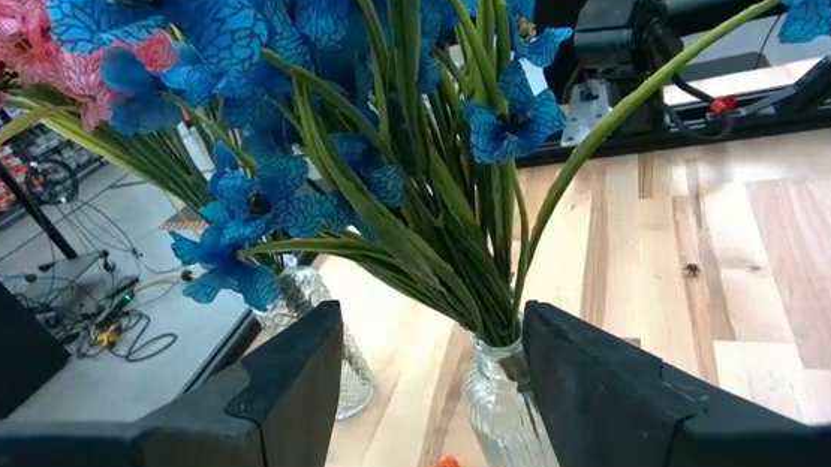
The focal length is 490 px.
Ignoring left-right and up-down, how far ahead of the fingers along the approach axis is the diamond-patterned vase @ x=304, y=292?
20.9 cm
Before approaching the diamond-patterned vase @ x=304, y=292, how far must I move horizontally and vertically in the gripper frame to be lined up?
Left 7.1 cm; down 9.8 cm
